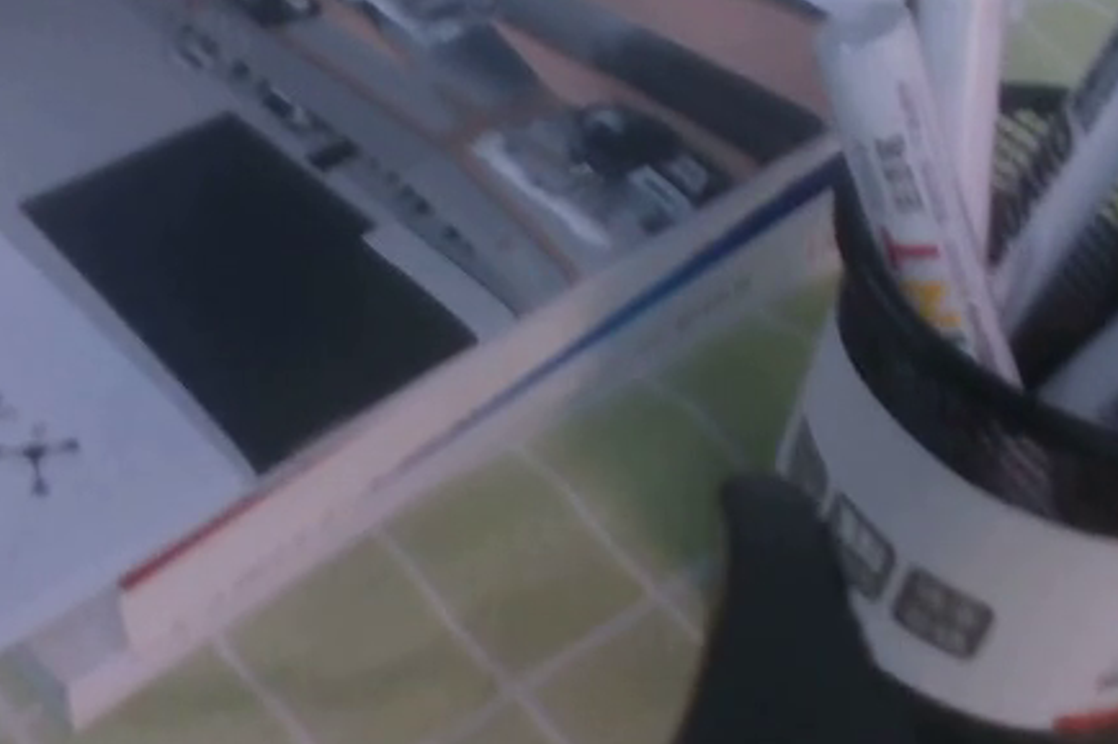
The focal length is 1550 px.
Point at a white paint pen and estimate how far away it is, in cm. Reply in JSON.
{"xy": [866, 50], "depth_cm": 22.3}
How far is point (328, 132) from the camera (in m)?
0.310
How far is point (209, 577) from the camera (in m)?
0.274
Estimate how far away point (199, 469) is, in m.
0.248
